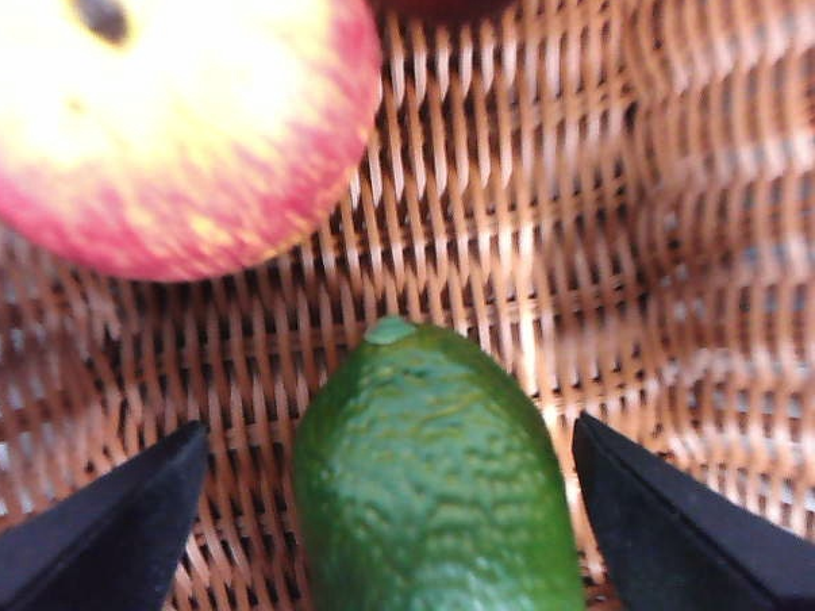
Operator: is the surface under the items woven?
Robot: Yes, it's a woven wicker surface.
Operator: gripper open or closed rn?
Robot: open
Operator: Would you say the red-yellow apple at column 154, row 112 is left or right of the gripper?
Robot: Left
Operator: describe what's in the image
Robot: A green avocado sits between two dark gripper fingers in a brown wicker basket, with a red and yellow apple at upper left and a bit of something dark red at the top edge.
